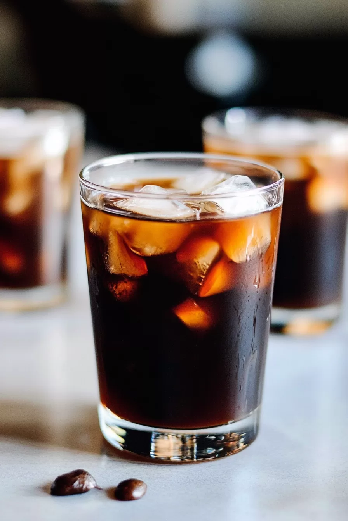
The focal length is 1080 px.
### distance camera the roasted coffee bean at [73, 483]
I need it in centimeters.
40.9 cm.

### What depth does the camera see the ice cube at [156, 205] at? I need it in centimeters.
41.2 cm.

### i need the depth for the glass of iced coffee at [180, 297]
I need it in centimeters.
41.6 cm.

